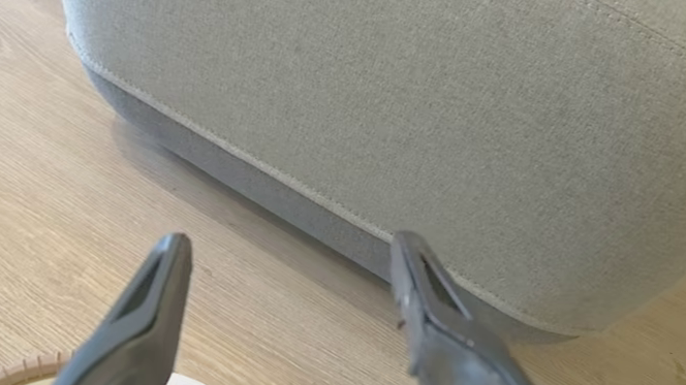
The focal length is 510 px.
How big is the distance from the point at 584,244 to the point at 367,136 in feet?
0.546

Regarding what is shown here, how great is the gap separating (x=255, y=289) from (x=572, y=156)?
31.0 cm

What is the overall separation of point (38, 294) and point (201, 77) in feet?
0.779

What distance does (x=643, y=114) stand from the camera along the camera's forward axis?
304mm

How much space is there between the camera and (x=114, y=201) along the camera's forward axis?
51.1cm

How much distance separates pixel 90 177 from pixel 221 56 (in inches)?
9.36

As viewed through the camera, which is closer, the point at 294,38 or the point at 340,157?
the point at 294,38

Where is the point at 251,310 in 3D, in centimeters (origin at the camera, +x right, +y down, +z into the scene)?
(-8.8, 11.2, 47.9)

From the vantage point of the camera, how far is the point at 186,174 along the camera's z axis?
1.853ft

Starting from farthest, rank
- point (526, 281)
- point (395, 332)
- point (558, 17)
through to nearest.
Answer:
point (395, 332) > point (526, 281) > point (558, 17)

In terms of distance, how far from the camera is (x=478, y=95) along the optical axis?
0.328 m

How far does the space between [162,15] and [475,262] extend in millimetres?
313

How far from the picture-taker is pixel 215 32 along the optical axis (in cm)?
37.8

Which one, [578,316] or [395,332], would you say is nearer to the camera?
[578,316]

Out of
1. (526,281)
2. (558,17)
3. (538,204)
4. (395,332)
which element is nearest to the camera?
(558,17)

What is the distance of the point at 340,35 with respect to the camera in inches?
13.47

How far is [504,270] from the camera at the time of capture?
39.5 cm

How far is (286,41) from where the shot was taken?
0.359m

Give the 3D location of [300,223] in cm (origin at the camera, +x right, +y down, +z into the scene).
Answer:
(-4.3, 3.0, 48.8)

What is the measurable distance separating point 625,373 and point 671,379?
63 millimetres

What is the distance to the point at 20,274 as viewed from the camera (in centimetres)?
43.0

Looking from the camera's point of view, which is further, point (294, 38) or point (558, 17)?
point (294, 38)

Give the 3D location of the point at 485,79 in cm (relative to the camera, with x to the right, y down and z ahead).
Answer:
(8.8, -7.1, 32.3)
